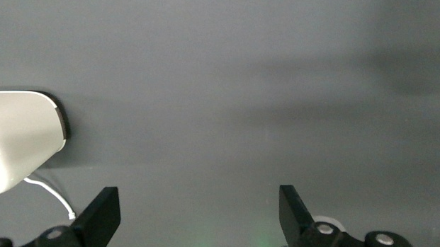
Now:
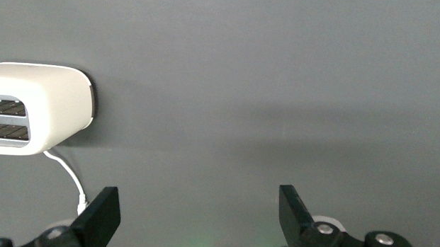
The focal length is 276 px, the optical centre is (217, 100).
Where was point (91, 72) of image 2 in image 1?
[55, 92]
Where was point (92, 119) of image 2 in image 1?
[65, 140]
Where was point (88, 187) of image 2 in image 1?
[76, 206]
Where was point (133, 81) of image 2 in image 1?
[101, 97]
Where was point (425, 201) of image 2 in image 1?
[421, 185]
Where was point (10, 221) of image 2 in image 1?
hidden
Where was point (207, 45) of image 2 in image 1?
[173, 51]
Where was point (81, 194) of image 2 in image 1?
[70, 212]
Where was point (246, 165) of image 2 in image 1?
[231, 169]
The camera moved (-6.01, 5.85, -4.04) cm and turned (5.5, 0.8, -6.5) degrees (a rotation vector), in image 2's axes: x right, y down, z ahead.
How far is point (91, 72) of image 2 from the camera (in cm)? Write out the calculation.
Same point in image 1: (55, 92)
Lens distortion: small
With the camera's turn undone = (55, 92) rotated by (-5.5, -0.8, 6.5) degrees = (50, 100)
Parallax in x = 50 − 91 = -41 px
Pixels from centre = 50 − 217 = -167 px
Depth = (focal length × move right − pixels from centre × move ahead) / parallax = (276 × (-6.01) − (-167) × (-4.04)) / (-41) = (-1658.76 − 674.68) / (-41) = -2333.44 / (-41) = 56.9 cm
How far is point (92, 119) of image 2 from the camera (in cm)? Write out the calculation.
Same point in image 1: (65, 140)
Lens distortion: small
With the camera's turn undone = (65, 140) rotated by (-5.5, -0.8, 6.5) degrees = (52, 150)
Parallax in x = 52 − 92 = -40 px
Pixels from centre = 52 − 217 = -165 px
Depth = (focal length × move right − pixels from centre × move ahead) / parallax = (276 × (-6.01) − (-165) × (-4.04)) / (-40) = (-1658.76 − 666.6) / (-40) = -2325.36 / (-40) = 58.1 cm
